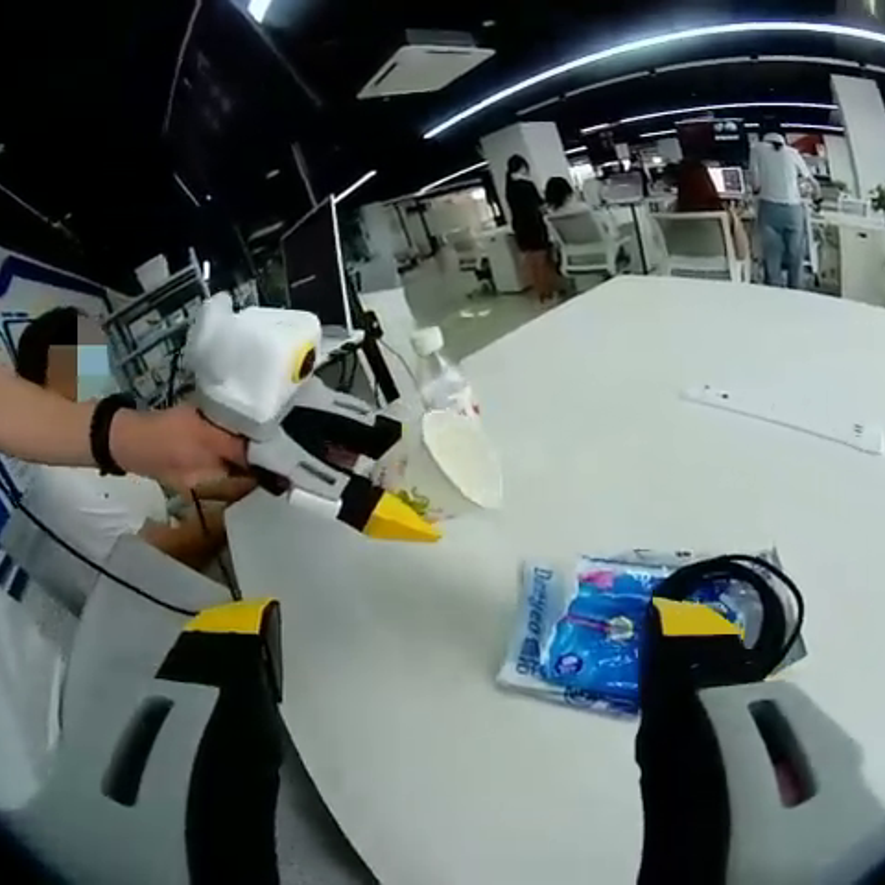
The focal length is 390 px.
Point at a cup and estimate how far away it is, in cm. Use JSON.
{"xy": [441, 469], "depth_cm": 22.6}
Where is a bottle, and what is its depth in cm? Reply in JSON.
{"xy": [445, 388], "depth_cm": 38.9}
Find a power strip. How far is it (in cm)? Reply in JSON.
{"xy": [712, 397], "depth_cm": 41.7}
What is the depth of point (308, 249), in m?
0.64
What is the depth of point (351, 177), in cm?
422.0
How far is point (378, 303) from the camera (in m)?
2.00
